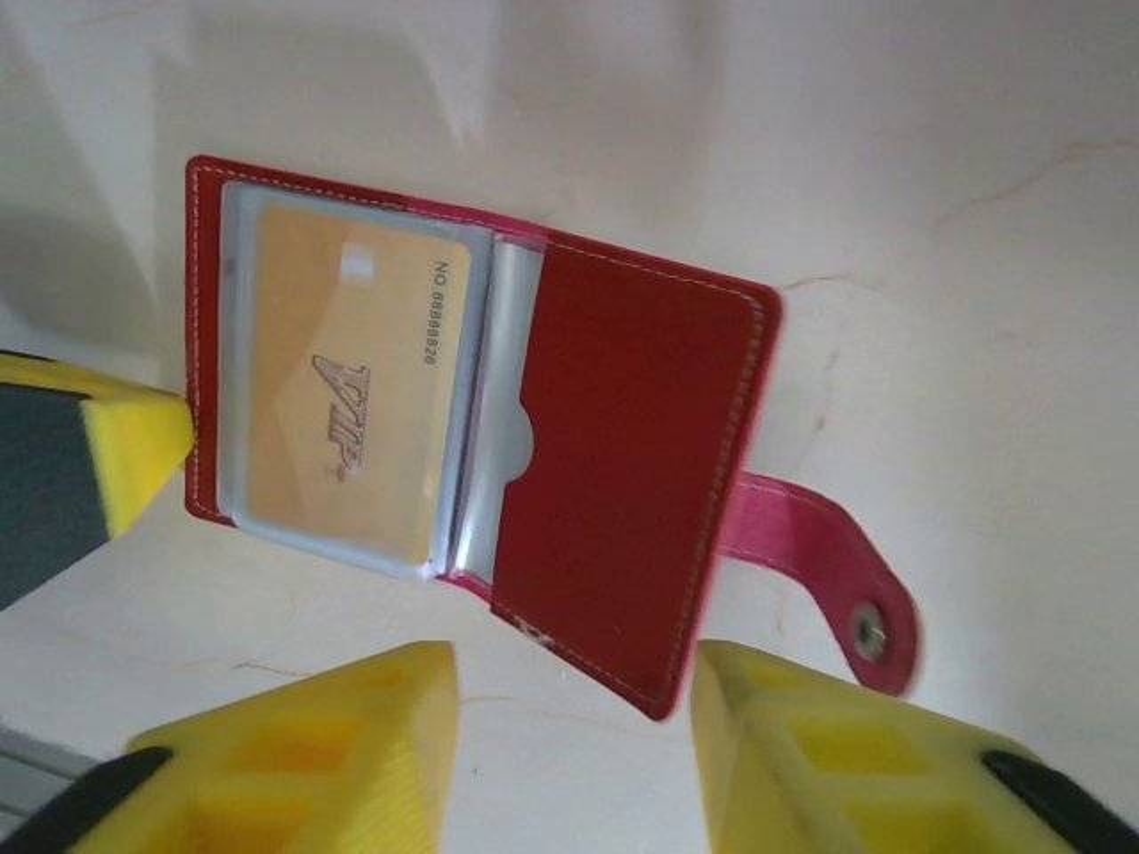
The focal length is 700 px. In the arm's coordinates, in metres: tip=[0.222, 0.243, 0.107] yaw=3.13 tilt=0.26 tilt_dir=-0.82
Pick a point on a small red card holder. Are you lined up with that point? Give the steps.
Small red card holder: at (623, 447)
Going straight down, the gripper lands at: (630, 488)
Error right in the picture: about -0.002 m
Error up in the picture: about 0.009 m
Picture right, in the arm's axes = (cos(yaw), sin(yaw)) = (cos(3.13), sin(3.13)) = (-1.000, 0.012)
Picture up, in the arm's axes = (-sin(yaw), cos(yaw)) = (-0.012, -1.000)
Move = error right * picture right + error up * picture up = -0.002 * (-1.000, 0.012) + 0.009 * (-0.012, -1.000) = (0.002, -0.009) m
Target = tip + move = (0.222, 0.243) + (0.002, -0.009) = (0.224, 0.234) m
Length of the move = sqrt(0.002^2 + (-0.009)^2) = 0.009 m
Lined up (within 0.02 m)? 0.009 < 0.02, so yes
